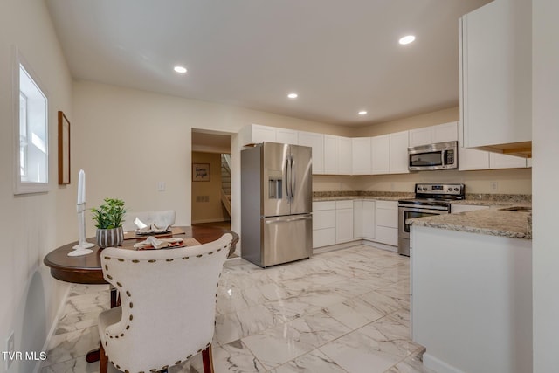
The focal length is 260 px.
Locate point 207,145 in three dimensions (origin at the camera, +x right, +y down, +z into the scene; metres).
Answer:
(-1.92, -1.09, 6.93)

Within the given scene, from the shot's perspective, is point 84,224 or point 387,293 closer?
point 84,224

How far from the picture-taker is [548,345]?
1.11m

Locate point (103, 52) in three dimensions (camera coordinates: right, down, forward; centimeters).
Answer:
(-167, -127, 247)

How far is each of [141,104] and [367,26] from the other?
113 inches

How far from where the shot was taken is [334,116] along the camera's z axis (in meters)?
4.82

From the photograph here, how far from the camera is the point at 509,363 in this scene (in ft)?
4.47

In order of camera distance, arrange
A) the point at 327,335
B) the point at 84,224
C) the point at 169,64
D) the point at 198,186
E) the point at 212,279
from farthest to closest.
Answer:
the point at 198,186
the point at 169,64
the point at 327,335
the point at 84,224
the point at 212,279

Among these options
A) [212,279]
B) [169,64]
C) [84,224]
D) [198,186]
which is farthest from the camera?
[198,186]

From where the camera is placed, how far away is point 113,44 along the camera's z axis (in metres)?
2.33

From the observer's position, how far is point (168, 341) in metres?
1.23

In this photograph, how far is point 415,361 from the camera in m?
1.72

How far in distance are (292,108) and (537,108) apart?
11.3ft

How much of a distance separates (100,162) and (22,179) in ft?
6.08

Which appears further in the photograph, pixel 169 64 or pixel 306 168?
pixel 306 168

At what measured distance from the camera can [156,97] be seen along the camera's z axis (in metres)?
3.54

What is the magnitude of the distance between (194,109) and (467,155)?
159 inches

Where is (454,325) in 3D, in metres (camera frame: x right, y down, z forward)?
(1.05, 0.83, 1.56)

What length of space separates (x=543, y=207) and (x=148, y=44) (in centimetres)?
293

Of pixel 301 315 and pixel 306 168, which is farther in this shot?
pixel 306 168

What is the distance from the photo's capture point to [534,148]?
3.68ft

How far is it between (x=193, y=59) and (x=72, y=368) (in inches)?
104

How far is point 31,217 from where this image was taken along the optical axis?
155 centimetres
